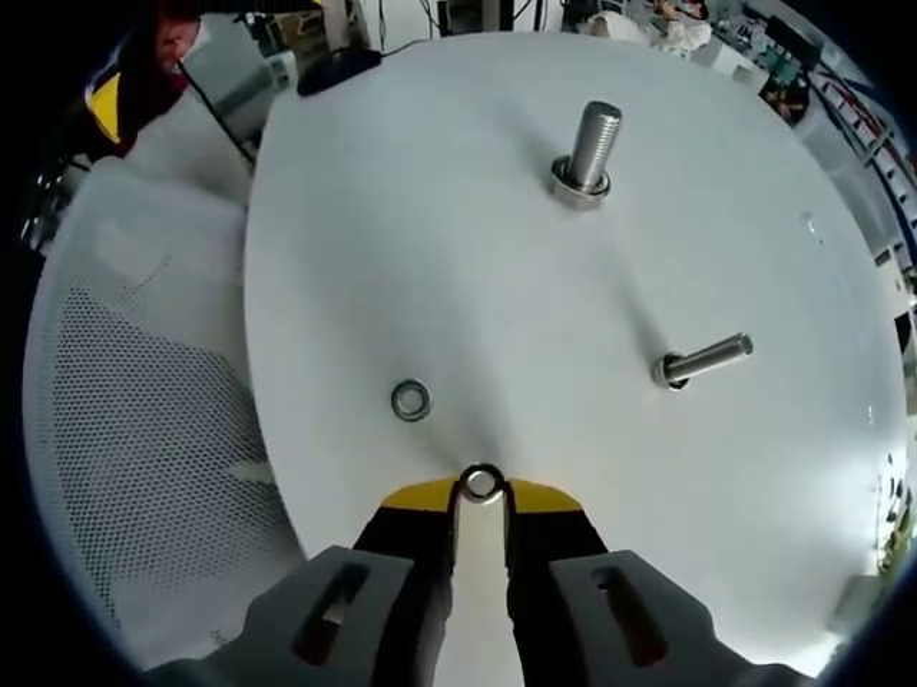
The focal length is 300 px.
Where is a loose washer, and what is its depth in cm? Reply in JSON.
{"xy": [411, 400], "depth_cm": 13.6}
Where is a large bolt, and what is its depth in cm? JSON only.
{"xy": [591, 148], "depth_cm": 11.8}
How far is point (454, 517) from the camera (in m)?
0.08
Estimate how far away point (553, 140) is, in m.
0.18
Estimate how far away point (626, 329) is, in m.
0.14
